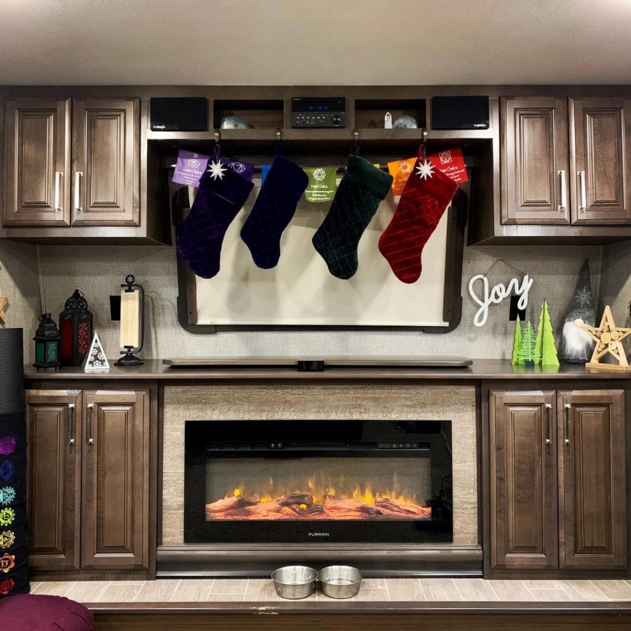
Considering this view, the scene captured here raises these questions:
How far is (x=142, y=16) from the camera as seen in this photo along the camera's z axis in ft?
6.34

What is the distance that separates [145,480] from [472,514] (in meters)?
1.46

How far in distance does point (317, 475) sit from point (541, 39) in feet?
6.82

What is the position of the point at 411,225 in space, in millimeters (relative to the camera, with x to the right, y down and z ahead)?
(455, -423, 2469)

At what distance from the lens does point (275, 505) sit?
2408mm

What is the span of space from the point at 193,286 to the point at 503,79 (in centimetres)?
181

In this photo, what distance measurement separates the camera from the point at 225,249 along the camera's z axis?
2.74 m

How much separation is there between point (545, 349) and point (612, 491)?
69cm

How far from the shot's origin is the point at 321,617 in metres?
2.08

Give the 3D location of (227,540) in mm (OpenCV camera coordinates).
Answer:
(-395, 1011, 2355)

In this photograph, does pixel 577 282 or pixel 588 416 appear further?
pixel 577 282

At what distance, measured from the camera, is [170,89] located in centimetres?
245

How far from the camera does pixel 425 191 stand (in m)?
2.43

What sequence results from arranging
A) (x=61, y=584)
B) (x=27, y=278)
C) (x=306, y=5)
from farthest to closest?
(x=27, y=278)
(x=61, y=584)
(x=306, y=5)

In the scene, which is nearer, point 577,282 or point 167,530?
point 167,530

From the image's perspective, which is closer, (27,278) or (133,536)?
(133,536)

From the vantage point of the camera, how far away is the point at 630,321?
8.29 feet

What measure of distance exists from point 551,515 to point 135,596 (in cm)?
180

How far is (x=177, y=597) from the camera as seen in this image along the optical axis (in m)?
2.14

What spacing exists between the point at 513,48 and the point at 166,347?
2.17m

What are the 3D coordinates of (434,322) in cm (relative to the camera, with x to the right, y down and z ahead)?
(63, 4, 279)

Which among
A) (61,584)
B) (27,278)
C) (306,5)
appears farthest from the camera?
(27,278)

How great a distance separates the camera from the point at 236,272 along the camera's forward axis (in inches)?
108
